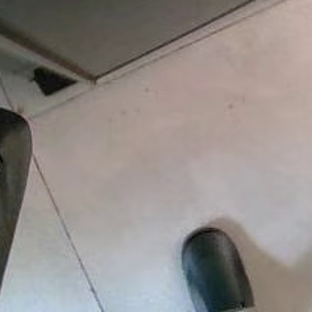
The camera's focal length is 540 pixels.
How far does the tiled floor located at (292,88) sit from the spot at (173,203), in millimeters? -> It's about 197 millimeters.
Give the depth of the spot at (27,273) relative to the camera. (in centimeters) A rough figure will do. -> That's 66 centimeters.
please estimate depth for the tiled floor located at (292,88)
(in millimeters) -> I'd say 633 millimeters.
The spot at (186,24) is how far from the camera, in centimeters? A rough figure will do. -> It's 58 centimeters away.
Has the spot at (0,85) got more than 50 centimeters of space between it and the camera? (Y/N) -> Y
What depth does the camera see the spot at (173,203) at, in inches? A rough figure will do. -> Looks like 25 inches.
